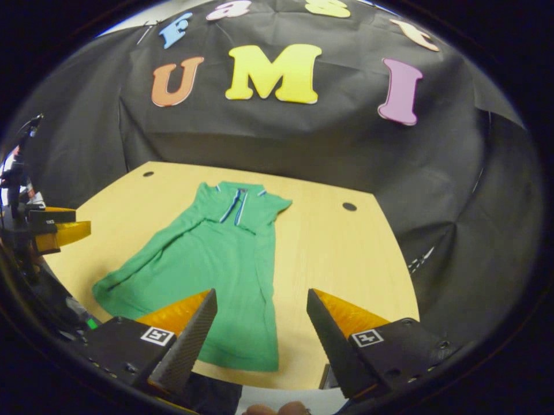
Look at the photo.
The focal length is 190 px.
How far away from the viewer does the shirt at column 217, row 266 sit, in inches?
About 13.3 in
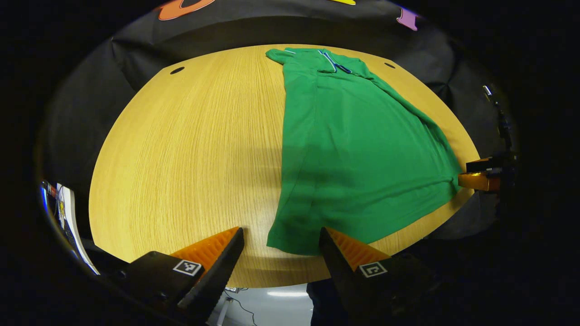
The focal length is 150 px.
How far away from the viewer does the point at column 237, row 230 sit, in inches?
About 4.6 in
